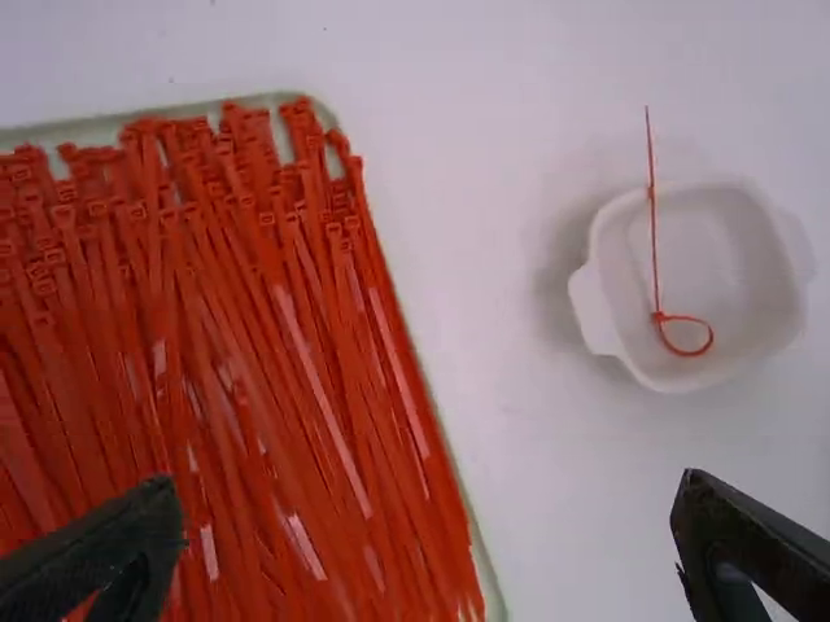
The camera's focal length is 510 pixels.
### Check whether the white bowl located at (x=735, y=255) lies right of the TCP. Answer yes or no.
Yes

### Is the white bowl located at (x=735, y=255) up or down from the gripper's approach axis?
Down

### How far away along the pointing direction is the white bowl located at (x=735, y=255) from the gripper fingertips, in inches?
13.0 inches

